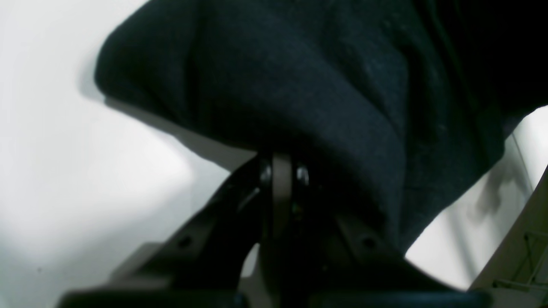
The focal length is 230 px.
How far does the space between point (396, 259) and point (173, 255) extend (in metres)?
0.056

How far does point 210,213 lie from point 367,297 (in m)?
0.049

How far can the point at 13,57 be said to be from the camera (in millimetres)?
78

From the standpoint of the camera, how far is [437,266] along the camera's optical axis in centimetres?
18.2

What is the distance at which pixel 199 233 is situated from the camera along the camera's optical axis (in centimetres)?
6.6

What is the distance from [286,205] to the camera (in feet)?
0.308

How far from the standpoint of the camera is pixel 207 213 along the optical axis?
7.3 centimetres

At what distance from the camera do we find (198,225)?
0.068 metres

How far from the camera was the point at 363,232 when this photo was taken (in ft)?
0.222

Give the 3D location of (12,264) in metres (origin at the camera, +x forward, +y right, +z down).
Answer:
(0.078, -0.092, 0.037)

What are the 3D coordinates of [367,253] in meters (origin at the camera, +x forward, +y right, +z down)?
(0.060, 0.023, 0.025)

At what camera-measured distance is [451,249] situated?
187 mm

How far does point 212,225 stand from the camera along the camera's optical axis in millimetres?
69

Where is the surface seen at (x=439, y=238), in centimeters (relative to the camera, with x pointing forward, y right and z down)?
(18.3, 12.7, 6.5)

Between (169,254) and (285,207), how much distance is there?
0.047m

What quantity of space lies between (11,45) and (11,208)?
5.7cm
